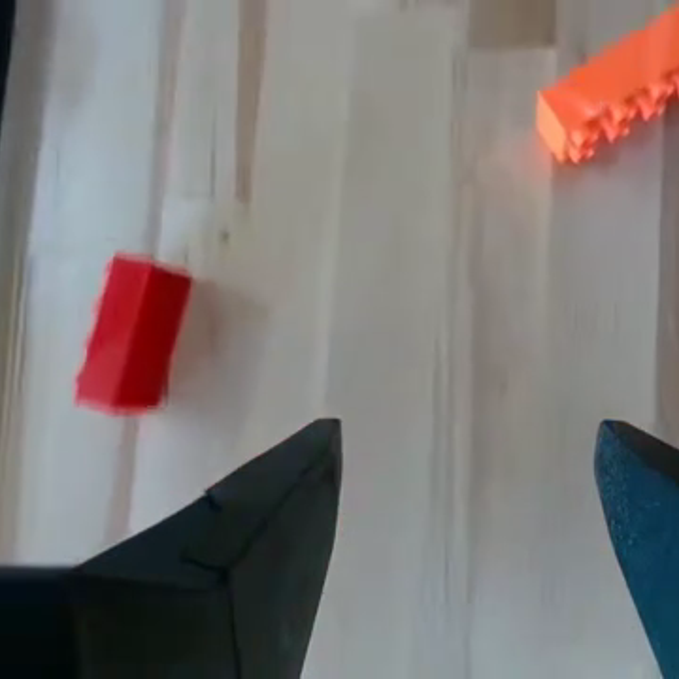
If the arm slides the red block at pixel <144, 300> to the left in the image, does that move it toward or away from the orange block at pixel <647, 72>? away from
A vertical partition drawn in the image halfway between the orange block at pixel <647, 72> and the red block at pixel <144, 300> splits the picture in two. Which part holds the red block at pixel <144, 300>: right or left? left
